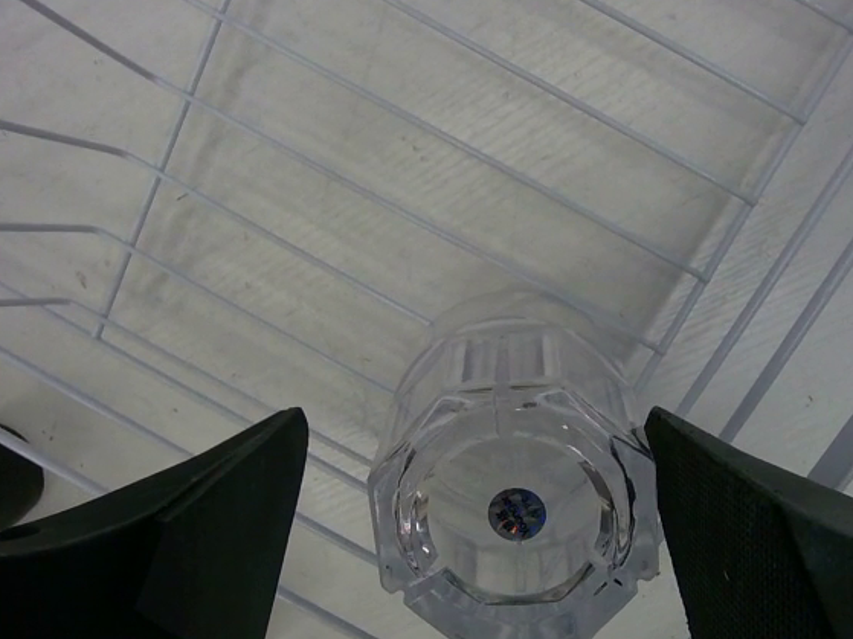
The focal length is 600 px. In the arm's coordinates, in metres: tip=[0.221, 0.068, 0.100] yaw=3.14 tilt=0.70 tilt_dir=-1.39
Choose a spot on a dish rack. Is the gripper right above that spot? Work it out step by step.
Dish rack: pixel (232, 217)
Spot straight below the gripper: (471, 412)
Offset right in the image ≈ -0.108 m
Offset up in the image ≈ 0.049 m
Image right, in the arm's axes = (cos(yaw), sin(yaw)) = (cos(3.14), sin(3.14)) = (-1.000, 0.002)
Image up, in the arm's axes = (-sin(yaw), cos(yaw)) = (-0.002, -1.000)
Move = offset right × image right + offset up × image up = -0.108 × (-1.000, 0.002) + 0.049 × (-0.002, -1.000) = (0.108, -0.049) m
New position = tip + move = (0.221, 0.068) + (0.108, -0.049) = (0.329, 0.019) m
Distance to move = √(0.108² + (-0.049)²) = 0.119 m
Lined up (within 0.02 m)? 0.119 ≥ 0.02, so no
